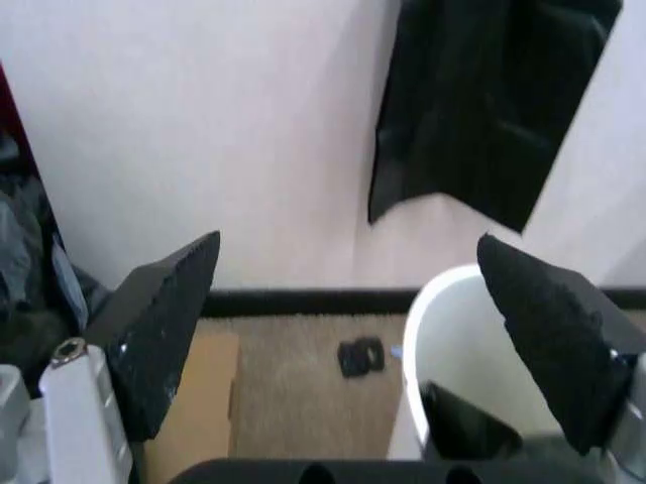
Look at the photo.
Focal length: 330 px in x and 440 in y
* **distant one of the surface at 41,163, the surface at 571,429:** surface at 41,163
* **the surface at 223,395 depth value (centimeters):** 47.0
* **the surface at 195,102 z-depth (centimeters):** 42.5
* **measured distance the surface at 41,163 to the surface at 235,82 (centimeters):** 28.0
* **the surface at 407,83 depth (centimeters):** 39.4
